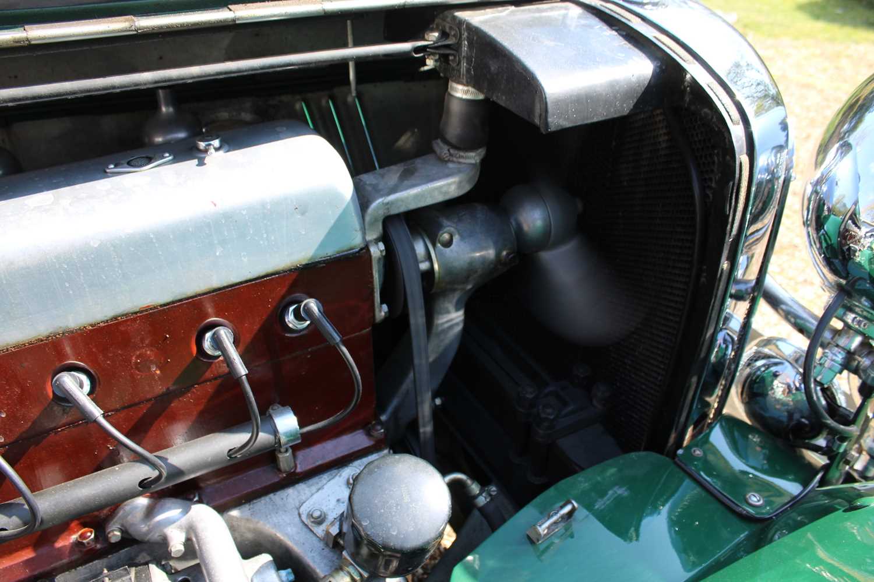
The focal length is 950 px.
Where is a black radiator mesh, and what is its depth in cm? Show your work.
Position in the image: (644, 262)
Edges: (639, 448), (649, 113)
Apparent span = sqrt((649 - 639)^2 + (448 - 113)^2) = 335 px
Actual span: about 37.0 cm
Distance from the camera = focal length * actual span / apparent span = 950 * 37.0 / 335 = 104.9 cm
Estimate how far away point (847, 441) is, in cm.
105.1
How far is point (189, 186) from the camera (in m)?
0.871
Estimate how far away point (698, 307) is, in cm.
99.1
